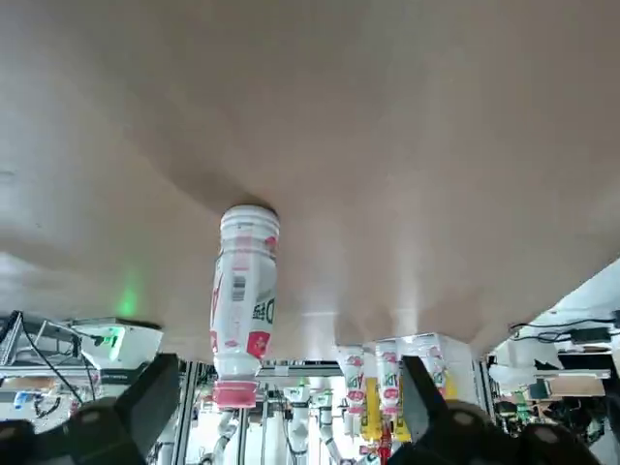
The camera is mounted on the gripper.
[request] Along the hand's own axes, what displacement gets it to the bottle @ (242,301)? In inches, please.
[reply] Left: 2.4 in, down: 1.5 in, forward: 8.0 in
